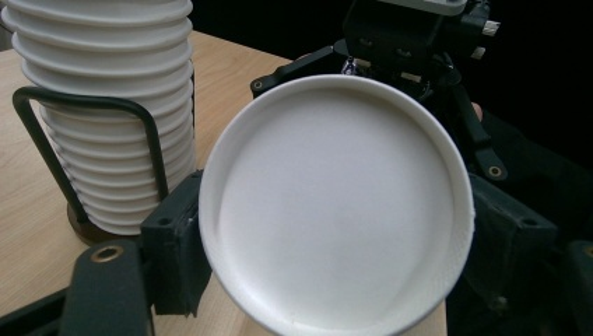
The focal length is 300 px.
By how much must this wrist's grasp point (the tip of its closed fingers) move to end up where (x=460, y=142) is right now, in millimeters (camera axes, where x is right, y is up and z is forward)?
(72, 20, 37)

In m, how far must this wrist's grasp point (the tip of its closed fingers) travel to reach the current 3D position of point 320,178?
0.041

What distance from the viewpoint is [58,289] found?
0.200 m

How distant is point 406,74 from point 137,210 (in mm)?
192

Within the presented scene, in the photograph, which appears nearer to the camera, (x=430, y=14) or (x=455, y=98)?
(x=430, y=14)

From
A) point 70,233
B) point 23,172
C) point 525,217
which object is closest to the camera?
point 525,217

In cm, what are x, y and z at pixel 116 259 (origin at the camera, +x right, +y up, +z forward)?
(-3.7, -1.9, 6.2)

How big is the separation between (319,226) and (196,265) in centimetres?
3.3

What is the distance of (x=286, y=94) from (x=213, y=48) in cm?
53.1

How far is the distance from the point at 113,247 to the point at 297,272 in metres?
0.041

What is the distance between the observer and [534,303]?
6.8 centimetres

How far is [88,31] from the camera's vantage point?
0.139 m

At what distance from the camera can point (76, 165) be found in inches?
7.23

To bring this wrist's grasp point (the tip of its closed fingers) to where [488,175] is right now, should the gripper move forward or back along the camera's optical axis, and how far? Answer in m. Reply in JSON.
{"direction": "forward", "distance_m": 0.020}

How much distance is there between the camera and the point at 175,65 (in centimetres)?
16.9

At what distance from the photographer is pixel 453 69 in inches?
6.15

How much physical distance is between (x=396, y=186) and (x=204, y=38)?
58.8 cm

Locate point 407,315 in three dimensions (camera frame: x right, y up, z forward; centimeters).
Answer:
(2.4, -3.2, 6.6)

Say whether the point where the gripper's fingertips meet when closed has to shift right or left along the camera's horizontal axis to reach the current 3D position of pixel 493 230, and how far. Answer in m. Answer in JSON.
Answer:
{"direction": "right", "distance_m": 0.037}

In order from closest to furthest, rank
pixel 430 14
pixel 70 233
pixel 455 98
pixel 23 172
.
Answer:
pixel 430 14 < pixel 455 98 < pixel 70 233 < pixel 23 172

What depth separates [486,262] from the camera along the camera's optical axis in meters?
0.073

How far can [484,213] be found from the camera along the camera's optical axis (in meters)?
0.074

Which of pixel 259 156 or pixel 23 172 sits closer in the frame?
pixel 259 156

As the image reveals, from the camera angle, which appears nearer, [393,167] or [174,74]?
[393,167]

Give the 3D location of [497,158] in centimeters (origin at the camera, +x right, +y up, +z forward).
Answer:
(9.1, 0.4, 13.7)

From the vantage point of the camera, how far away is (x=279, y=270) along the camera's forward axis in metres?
0.073
